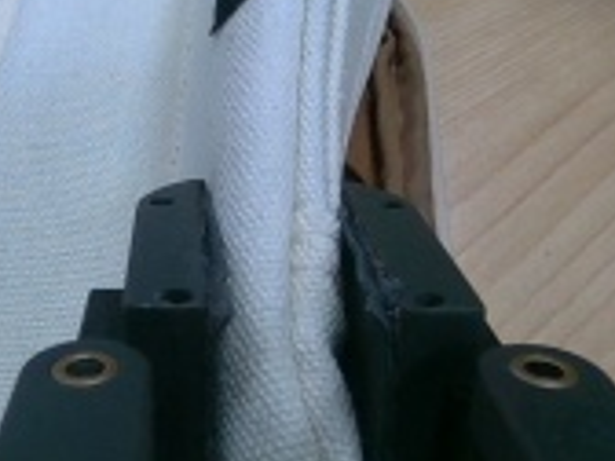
Is the spot at (291, 455) nearer to the camera than the spot at (34, 290), or the other way round? -> spot at (291, 455)
Between the spot at (144, 140) and the spot at (485, 367), which is nearer the lens? -> spot at (485, 367)
depth from camera for the spot at (470, 418)
Measure in mm. -> 81
Say the depth of the spot at (609, 301). Measure in mm. -> 211
Give me the range from the camera to the spot at (78, 31). Measure in mm. -> 202
What's the spatial distance between the spot at (609, 301) and the spot at (34, 290) (mm)? -> 142
Say how far the spot at (78, 31) is from the spot at (485, 367). Measure in mm. -> 159
